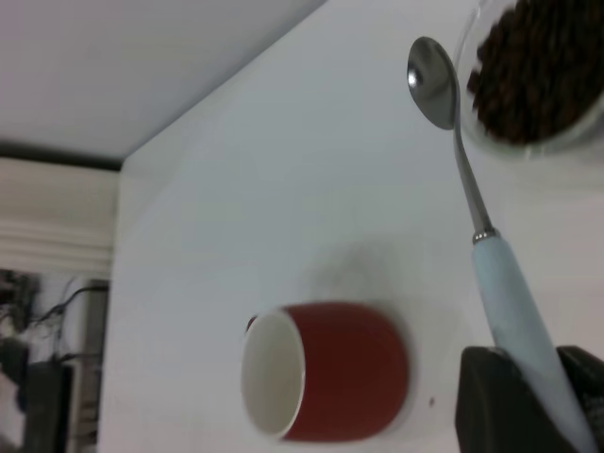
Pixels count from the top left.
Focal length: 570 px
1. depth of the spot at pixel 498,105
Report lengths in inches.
10.5 inches.
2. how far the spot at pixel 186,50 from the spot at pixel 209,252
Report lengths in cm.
22.4 centimetres.
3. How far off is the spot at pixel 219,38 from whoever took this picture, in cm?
60.0 centimetres.
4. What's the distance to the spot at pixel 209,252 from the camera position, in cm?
65.9 centimetres.
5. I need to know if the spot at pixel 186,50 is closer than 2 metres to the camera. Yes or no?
Yes.
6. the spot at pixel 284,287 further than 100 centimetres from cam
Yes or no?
No.
